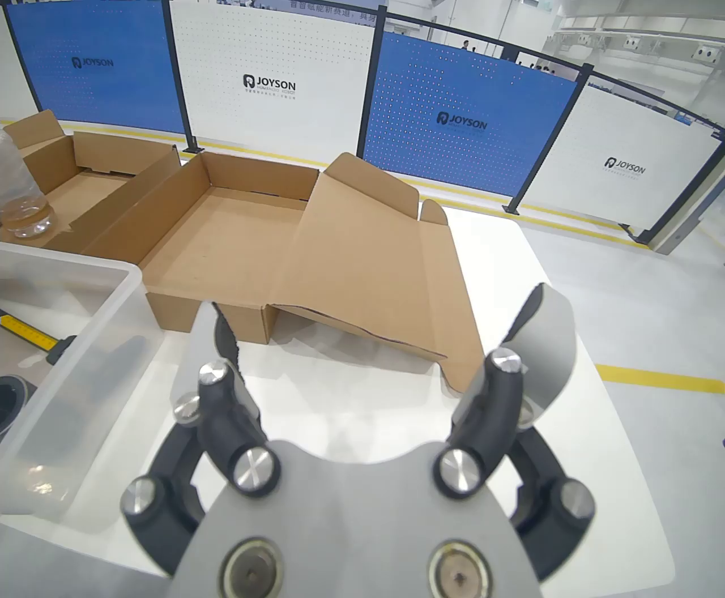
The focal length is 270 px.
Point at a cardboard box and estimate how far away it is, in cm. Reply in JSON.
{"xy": [230, 231], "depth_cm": 42.8}
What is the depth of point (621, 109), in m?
1.782
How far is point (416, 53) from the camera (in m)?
1.777
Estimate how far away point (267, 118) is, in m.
2.149
